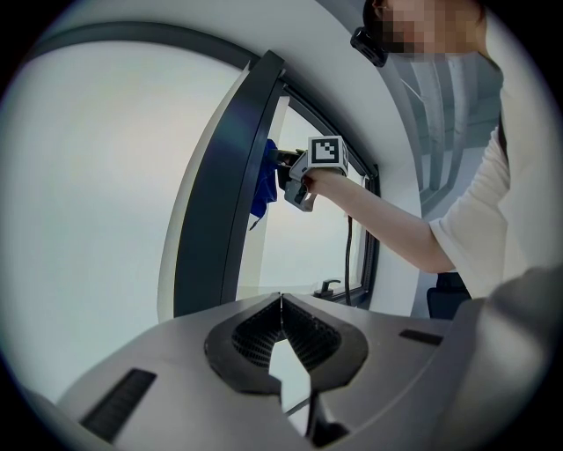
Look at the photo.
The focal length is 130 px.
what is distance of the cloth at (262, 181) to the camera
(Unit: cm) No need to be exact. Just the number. 31
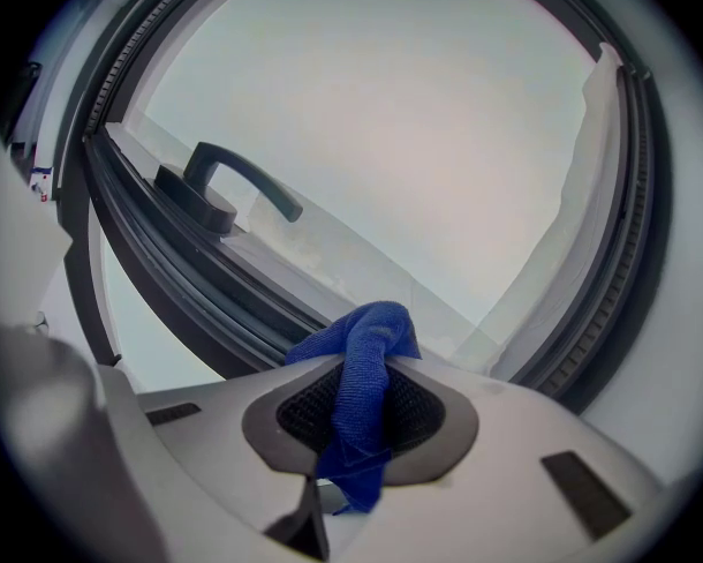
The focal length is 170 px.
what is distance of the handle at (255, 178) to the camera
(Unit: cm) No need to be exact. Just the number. 11
